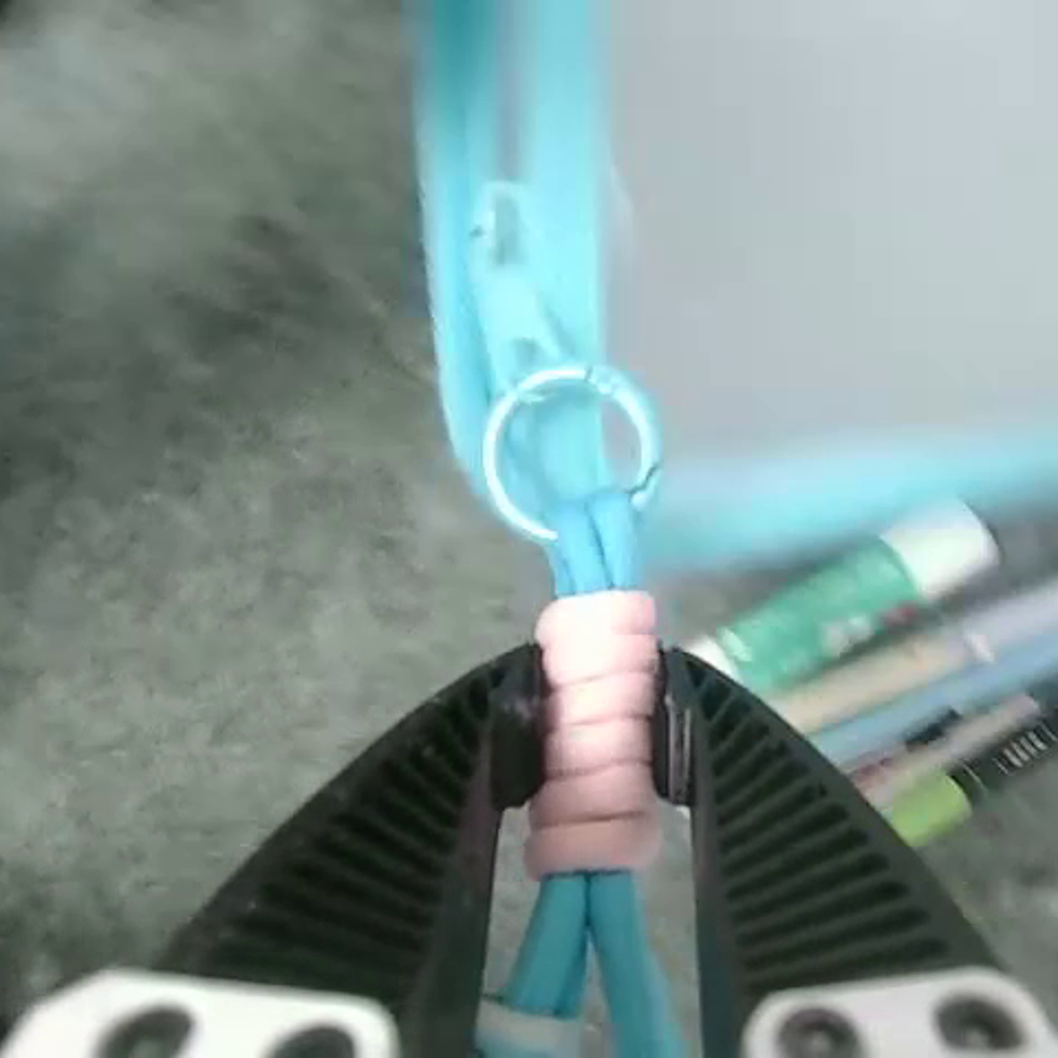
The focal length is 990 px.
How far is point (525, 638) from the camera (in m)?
0.241
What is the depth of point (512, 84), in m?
0.234
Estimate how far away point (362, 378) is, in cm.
23.5
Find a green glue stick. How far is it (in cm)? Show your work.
Location: (926, 556)
Endpoints: (826, 568), (868, 640)
Apparent size = sqrt((868 - 826)^2 + (640 - 568)^2) = 83 px
True size ≈ 2.0 cm
Depth = focal length * true size / apparent size = 990 * 2.0 / 83 = 23.9 cm
